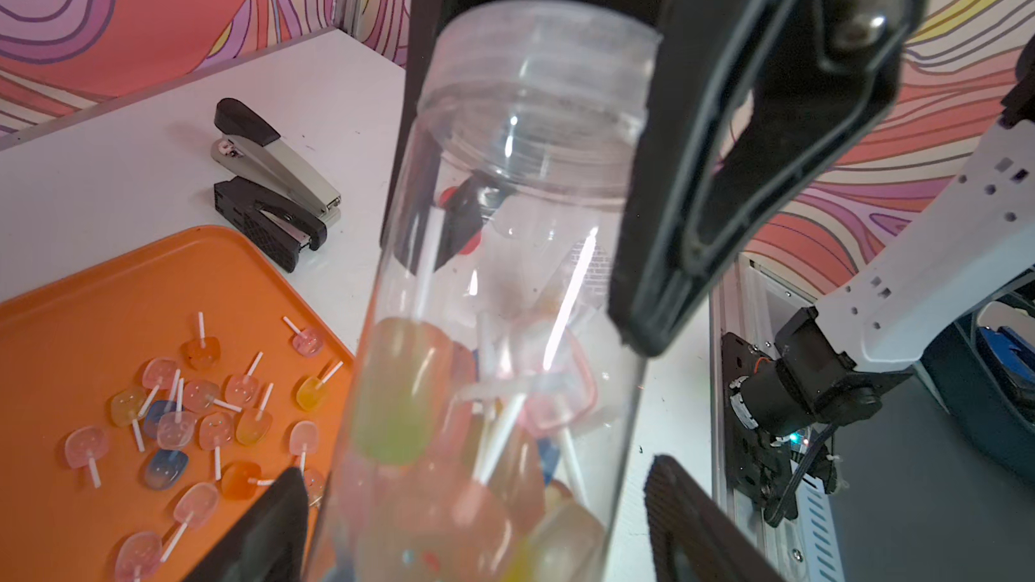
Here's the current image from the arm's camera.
Q: From the viewpoint of someone looking back toward the camera, is the stapler on their right or left?
A: Right.
Q: Which way, right or left, should the robot turn its wrist to bring the stapler to the middle of the picture?
A: Left.
